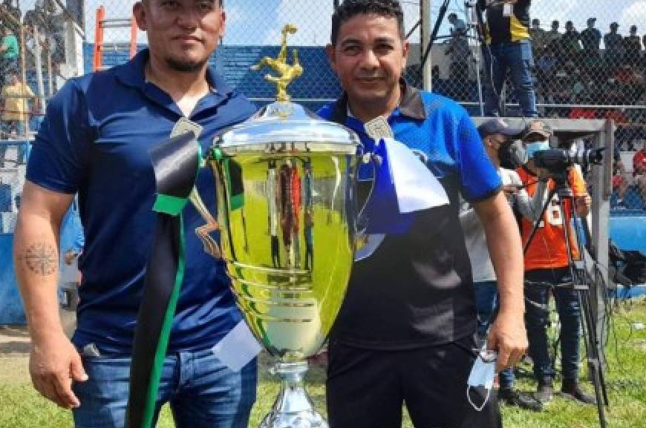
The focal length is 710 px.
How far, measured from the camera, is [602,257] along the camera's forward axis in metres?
5.15

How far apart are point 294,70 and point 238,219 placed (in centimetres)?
42

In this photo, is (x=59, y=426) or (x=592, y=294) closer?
(x=59, y=426)

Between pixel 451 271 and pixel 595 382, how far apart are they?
184cm

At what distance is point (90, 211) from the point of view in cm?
165

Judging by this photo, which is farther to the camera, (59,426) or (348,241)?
(59,426)

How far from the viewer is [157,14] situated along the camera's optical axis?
1.62m

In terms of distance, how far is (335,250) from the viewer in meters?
1.08

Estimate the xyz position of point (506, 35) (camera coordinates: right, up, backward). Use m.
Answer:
(1.69, 1.66, -6.52)

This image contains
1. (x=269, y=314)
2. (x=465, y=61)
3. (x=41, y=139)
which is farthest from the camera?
(x=465, y=61)

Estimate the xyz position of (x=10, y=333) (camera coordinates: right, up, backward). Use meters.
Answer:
(-3.06, -1.17, -7.02)

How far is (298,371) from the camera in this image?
43.3 inches

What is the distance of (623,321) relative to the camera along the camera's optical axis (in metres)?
6.70

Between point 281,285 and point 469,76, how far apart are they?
8.94 m

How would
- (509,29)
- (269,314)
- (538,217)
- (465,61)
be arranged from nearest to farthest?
(269,314)
(538,217)
(509,29)
(465,61)

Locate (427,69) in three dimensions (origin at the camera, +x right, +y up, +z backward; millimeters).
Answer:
(971, 1348, -6573)

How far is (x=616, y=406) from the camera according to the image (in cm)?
429

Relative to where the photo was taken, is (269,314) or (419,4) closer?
(269,314)

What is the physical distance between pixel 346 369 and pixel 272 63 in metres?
0.92

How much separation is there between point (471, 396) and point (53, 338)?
1.04 metres

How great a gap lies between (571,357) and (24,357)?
4.34 meters

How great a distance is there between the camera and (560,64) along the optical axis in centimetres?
1177

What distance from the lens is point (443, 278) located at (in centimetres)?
187
